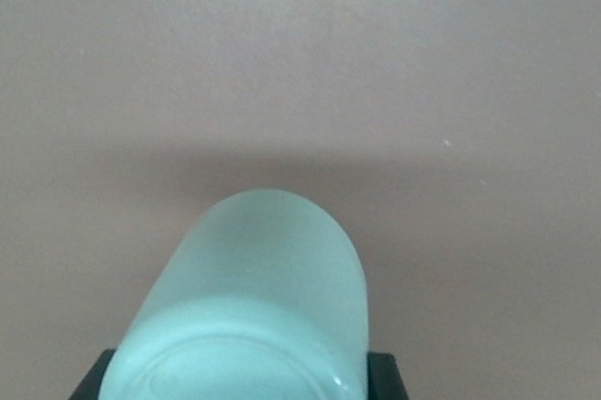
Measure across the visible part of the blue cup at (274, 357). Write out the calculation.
Actual size: about 5.5 cm
Opposite edges: (114, 357), (366, 357)
Size in the image = 366 - 114 = 252 px
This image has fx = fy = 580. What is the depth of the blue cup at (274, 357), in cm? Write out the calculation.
Distance from the camera = focal length * actual size / size in the image = 580 * 5.5 / 252 = 12.7 cm
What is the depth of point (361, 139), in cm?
33.5
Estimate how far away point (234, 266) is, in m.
0.14
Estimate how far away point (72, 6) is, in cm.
32.3
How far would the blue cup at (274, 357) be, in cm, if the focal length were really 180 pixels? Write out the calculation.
Distance from the camera = focal length * actual size / size in the image = 180 * 5.5 / 252 = 3.9 cm
